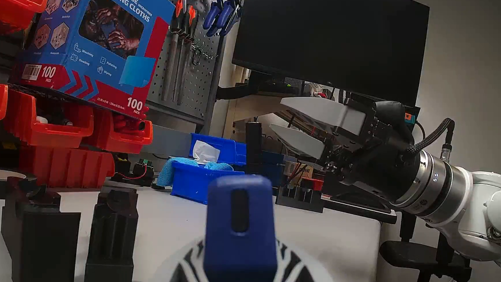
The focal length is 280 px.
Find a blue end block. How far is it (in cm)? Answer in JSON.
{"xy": [240, 262], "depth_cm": 9.0}
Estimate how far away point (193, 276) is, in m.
0.09
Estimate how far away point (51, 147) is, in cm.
41.4
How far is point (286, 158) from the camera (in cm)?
119.4
